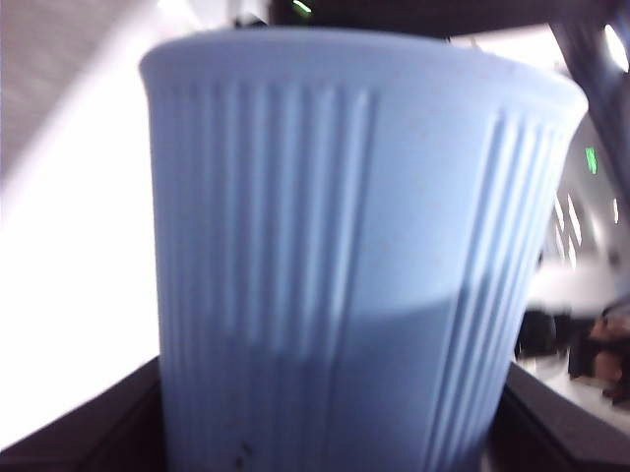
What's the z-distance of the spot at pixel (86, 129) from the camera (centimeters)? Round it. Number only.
27
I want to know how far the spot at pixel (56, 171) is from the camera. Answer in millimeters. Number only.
244
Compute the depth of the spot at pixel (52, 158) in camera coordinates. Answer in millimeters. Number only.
244
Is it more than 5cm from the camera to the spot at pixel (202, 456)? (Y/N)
Y
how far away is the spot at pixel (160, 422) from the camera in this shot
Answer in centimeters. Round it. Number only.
8
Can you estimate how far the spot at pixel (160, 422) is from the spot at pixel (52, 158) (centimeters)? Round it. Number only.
21
